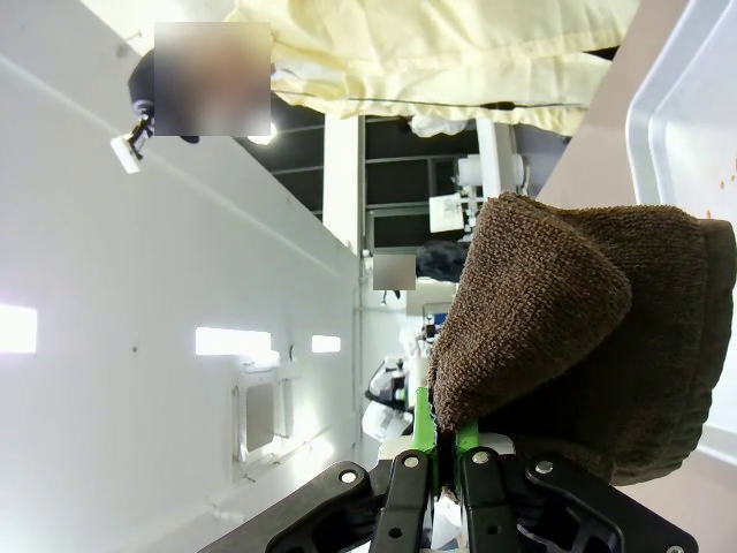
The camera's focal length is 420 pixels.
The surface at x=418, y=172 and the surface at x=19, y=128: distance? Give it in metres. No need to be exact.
5.76 metres.

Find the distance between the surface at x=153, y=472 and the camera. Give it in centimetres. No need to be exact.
190 centimetres.

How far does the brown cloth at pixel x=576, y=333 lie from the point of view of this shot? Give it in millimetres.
98 millimetres.

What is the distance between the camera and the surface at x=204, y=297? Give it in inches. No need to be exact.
101 inches.

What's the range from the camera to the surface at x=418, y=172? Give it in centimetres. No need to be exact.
633 centimetres.

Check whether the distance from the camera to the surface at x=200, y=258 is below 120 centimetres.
No.

